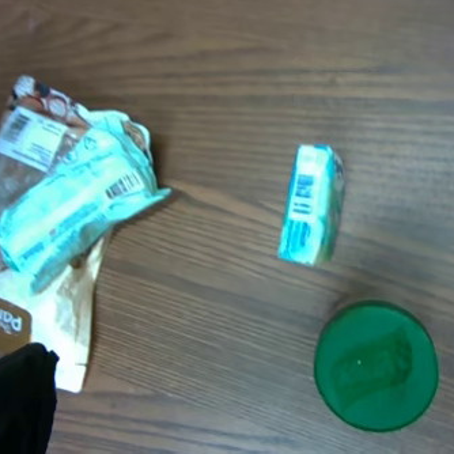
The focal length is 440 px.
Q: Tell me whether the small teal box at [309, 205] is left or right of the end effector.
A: right
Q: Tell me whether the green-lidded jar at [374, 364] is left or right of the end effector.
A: right
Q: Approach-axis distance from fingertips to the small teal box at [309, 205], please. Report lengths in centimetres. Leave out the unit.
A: 17.9
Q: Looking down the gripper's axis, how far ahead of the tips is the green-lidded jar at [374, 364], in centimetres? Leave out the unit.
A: 10.2
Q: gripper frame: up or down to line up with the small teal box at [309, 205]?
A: down
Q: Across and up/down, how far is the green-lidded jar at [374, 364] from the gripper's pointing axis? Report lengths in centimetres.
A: right by 4.4 / down by 9.8
